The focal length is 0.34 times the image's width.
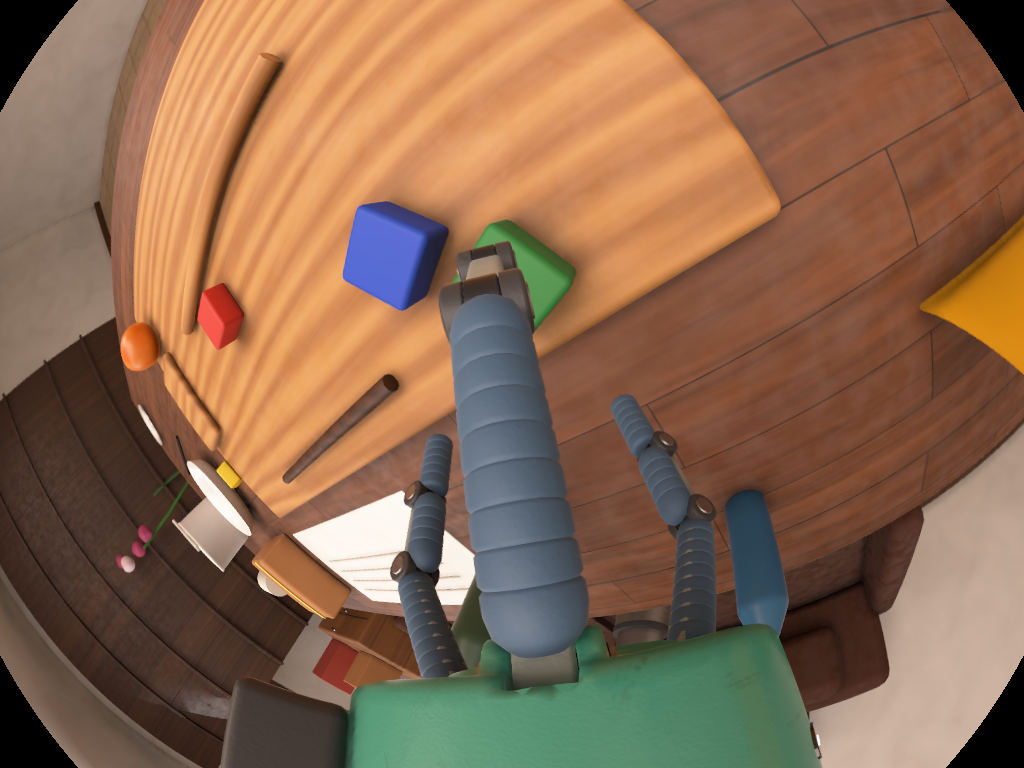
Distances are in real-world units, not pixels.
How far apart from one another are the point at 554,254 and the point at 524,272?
0.120 ft

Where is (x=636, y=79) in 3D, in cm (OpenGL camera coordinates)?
(8.8, 21.5, -16.9)

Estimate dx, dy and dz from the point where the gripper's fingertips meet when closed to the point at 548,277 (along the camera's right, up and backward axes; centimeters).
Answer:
(2.0, 7.2, -5.0)

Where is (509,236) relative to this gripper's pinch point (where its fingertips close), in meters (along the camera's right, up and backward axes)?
(-0.006, 0.099, -0.044)

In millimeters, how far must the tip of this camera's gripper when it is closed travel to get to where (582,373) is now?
168

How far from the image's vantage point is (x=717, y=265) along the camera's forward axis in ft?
0.794

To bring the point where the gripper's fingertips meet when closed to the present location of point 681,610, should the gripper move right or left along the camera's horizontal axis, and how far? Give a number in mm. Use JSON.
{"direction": "right", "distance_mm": 49}

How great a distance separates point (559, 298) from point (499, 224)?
0.217 feet

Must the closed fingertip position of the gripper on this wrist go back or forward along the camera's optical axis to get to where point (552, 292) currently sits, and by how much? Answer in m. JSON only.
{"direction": "forward", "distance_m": 0.054}

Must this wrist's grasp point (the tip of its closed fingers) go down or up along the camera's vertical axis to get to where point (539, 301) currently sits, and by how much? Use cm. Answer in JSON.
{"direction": "up", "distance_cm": 5.7}

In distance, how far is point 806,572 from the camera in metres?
0.860

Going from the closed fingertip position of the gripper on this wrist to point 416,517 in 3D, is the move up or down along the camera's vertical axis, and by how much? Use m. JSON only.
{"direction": "down", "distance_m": 0.061}

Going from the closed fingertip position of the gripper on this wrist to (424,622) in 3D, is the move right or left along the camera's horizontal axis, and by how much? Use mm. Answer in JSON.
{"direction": "left", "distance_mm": 35}

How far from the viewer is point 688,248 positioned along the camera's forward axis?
0.224m

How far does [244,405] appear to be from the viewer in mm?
531

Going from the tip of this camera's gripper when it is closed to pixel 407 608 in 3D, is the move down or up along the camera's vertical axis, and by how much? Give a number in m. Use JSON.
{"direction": "down", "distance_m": 0.085}

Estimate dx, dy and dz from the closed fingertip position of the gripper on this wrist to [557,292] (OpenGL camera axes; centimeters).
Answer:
(2.6, 6.2, -5.4)

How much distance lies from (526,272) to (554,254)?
0.118ft

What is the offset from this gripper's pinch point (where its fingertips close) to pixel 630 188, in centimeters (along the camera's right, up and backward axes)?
(8.1, 14.1, -3.9)

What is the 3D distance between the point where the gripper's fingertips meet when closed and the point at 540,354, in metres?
0.137
